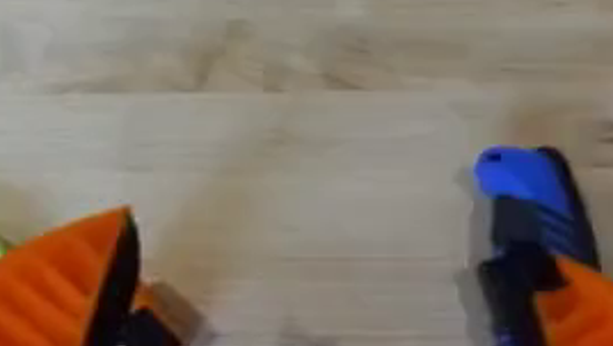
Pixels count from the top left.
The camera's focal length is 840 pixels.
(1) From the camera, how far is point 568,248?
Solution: About 36.9 cm.
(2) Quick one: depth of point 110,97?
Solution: About 45.4 cm.
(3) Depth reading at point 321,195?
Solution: About 42.4 cm.
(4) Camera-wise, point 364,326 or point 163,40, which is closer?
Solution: Point 364,326.
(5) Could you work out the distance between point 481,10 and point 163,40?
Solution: About 17.5 cm.
